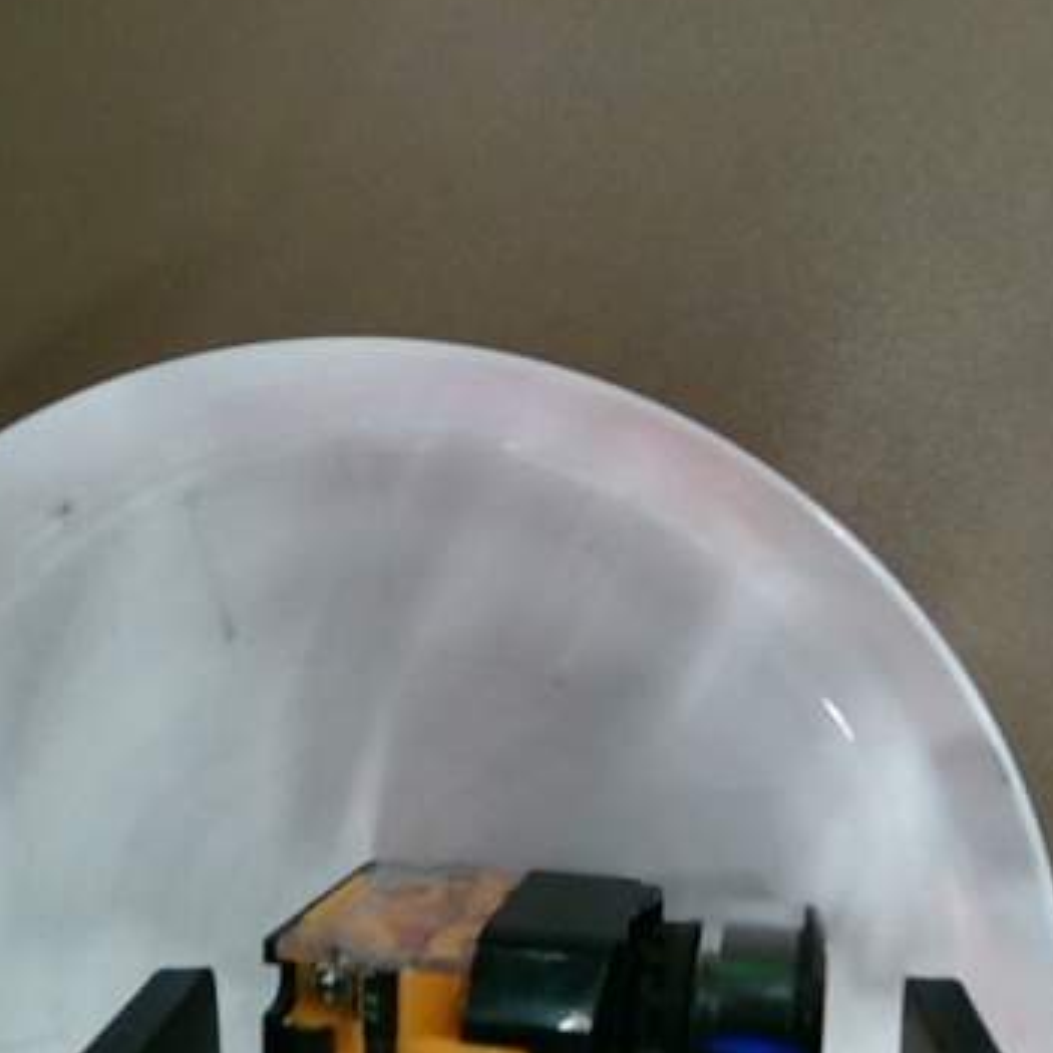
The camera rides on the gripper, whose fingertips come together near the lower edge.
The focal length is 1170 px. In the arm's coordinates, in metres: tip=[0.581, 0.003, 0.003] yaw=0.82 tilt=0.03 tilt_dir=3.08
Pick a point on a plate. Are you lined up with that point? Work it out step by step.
Plate: pixel (275, 615)
Where the gripper would land: (571, 1006)
Gap right in the image ≈ -0.042 m
Gap up in the image ≈ 0.055 m
Image right, in the arm's axes = (cos(yaw), sin(yaw)) = (cos(0.82), sin(0.82)) = (0.682, 0.731)
Image up, in the arm's axes = (-sin(yaw), cos(yaw)) = (-0.731, 0.682)
Move = gap right · image right + gap up · image up = -0.042 · (0.682, 0.731) + 0.055 · (-0.731, 0.682) = (-0.069, 0.007) m
New position = tip + move = (0.581, 0.003) + (-0.069, 0.007) = (0.512, 0.010) m
Length of the move = √((-0.069)² + 0.007²) = 0.069 m
Lined up (within 0.02 m)? 0.069 ≥ 0.02, so no
